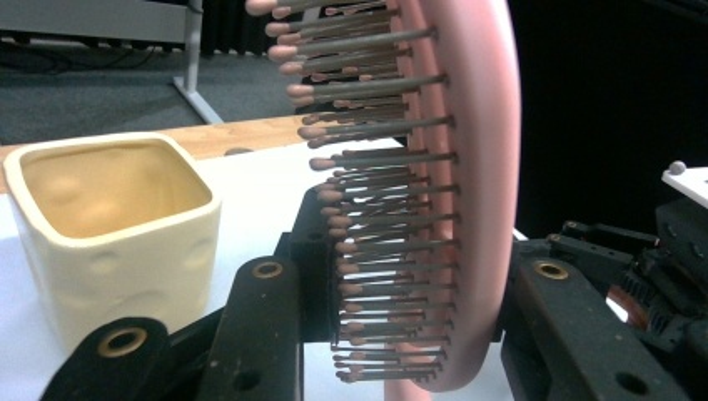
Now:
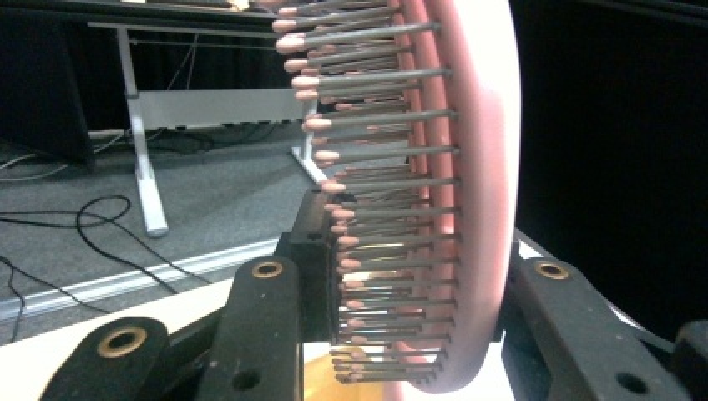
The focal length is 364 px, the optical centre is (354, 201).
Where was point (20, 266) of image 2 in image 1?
out of view
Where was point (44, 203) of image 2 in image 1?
out of view
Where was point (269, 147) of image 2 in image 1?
[146, 76]
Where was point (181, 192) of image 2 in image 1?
[24, 116]
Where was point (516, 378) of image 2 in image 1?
on the gripper
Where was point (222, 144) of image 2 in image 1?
[84, 66]
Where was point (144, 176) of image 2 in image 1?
out of view
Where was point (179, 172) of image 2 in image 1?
[21, 93]
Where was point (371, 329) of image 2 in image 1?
moved
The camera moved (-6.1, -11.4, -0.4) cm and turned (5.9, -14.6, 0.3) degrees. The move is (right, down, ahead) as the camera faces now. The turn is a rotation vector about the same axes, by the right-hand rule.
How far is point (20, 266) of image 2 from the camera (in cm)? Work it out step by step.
Match in image 1: out of view, so can't triangulate
Depth: about 110.6 cm
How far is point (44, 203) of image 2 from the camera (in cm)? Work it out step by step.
Match in image 1: out of view, so can't triangulate
Depth: about 133.9 cm
